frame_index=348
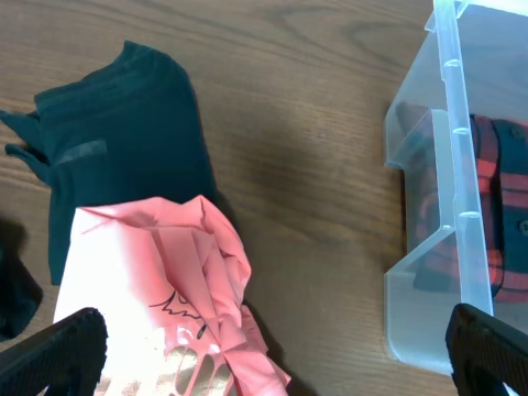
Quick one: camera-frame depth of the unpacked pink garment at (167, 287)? about 8.4 in
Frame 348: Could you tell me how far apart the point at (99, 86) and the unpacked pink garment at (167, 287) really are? about 7.7 in
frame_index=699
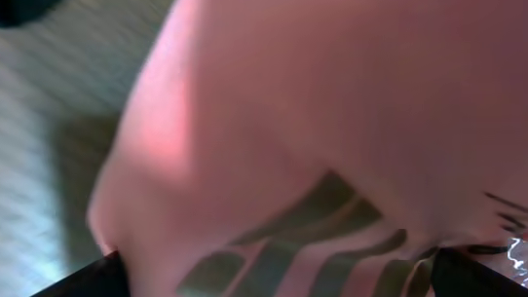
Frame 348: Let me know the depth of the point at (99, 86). about 12.0 in
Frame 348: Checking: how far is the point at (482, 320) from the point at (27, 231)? about 12.0 in
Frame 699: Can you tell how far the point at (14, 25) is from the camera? about 3.2 in
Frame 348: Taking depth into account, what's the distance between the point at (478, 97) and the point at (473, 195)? about 7.0 in
